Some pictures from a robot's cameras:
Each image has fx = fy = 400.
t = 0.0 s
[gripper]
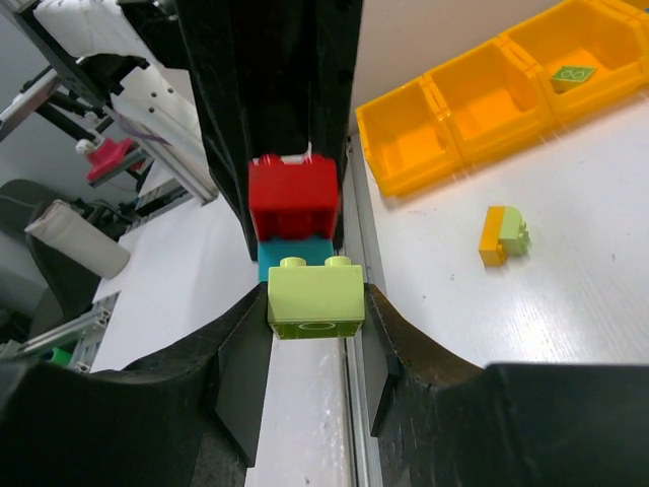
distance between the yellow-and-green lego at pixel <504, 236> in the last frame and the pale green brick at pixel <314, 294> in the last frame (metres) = 0.358
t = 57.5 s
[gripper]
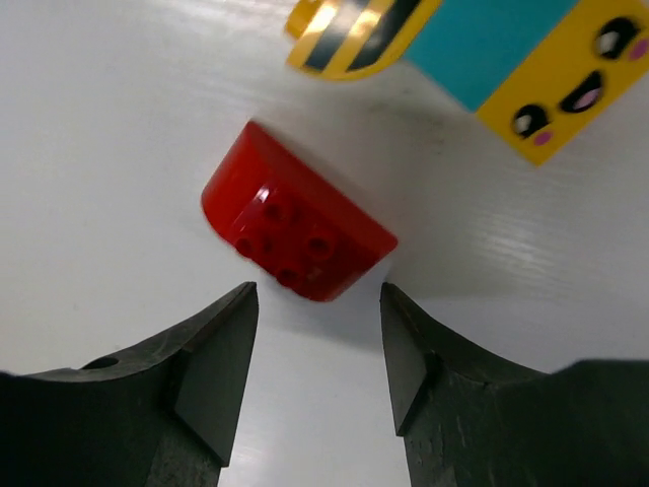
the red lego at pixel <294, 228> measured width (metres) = 0.034
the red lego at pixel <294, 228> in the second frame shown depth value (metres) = 0.117
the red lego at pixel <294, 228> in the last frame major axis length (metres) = 0.055
